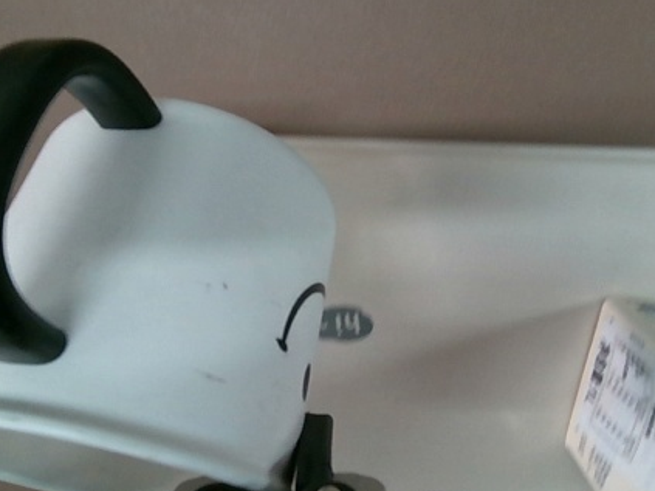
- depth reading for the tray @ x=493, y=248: 9.6 in
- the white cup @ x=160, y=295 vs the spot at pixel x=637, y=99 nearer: the white cup @ x=160, y=295
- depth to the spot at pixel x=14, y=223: 4.8 in
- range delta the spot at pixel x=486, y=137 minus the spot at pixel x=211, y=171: 3.9 in
